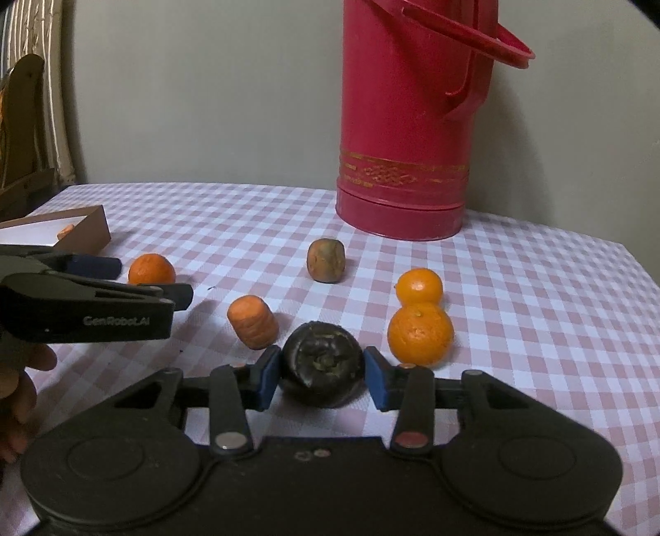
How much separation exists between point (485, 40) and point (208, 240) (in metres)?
0.311

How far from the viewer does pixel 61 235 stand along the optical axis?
0.866 feet

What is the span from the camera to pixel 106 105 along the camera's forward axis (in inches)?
18.51

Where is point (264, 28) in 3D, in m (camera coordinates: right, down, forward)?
(-0.088, -0.374, 0.339)

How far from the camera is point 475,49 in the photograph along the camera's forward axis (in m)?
0.157

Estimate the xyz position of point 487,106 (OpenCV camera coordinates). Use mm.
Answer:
(221, -230, 322)

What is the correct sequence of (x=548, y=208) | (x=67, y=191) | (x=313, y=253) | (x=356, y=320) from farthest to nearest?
1. (x=67, y=191)
2. (x=548, y=208)
3. (x=313, y=253)
4. (x=356, y=320)

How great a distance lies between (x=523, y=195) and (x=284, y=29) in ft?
1.399

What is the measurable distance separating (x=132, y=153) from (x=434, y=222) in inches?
23.80

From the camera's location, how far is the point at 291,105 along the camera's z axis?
403 mm

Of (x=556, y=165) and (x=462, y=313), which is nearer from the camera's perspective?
(x=462, y=313)

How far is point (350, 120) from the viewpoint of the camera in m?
0.281

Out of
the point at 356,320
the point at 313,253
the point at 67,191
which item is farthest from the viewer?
the point at 67,191

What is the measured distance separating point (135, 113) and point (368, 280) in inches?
22.70

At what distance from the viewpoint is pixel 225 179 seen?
0.501m

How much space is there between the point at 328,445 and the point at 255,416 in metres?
0.099

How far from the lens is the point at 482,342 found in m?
0.186

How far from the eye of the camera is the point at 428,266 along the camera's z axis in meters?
0.264

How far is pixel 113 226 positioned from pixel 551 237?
589 mm

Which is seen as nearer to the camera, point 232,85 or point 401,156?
point 401,156

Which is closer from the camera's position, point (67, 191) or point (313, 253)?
point (313, 253)

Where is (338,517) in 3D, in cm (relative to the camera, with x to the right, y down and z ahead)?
(0.2, 3.8, 3.7)

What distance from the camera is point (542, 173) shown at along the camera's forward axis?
0.341 m
